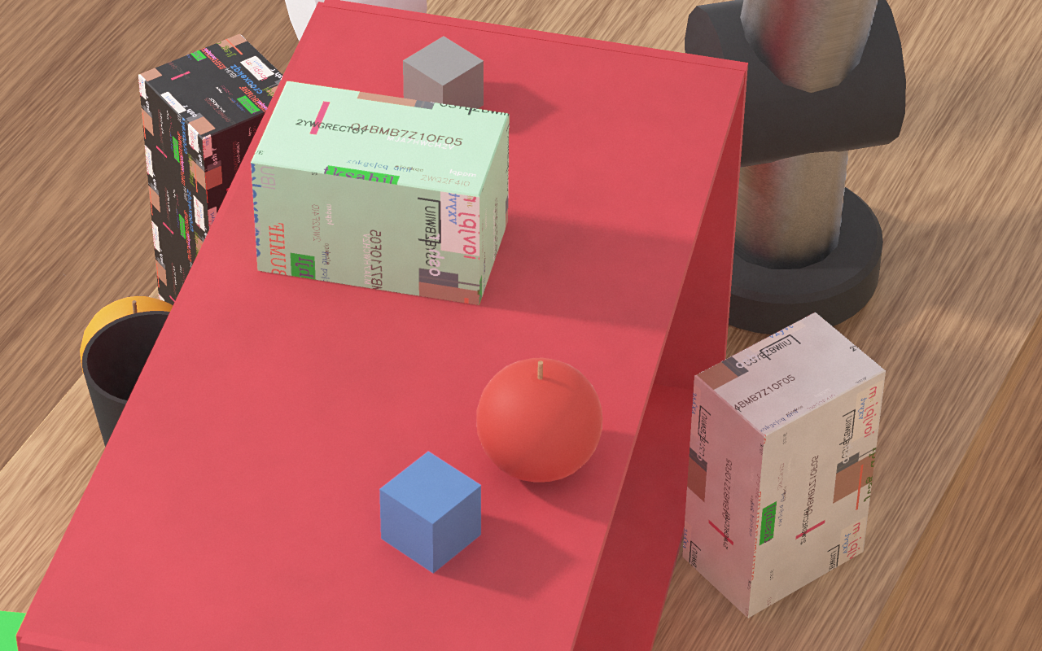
Q1. Longest side of the box located at (781,463) — how long?
A1. Around 0.17 metres

Q2. I'd like to know the width of the box located at (781,463).
A2. Around 0.11 metres

Q3. Using depth, how far is the box located at (781,463) from the cube located at (444,76)?
A3. Around 0.29 metres

Q4. Depth of the box located at (781,463) from the viewer?
A4. Around 1.75 metres

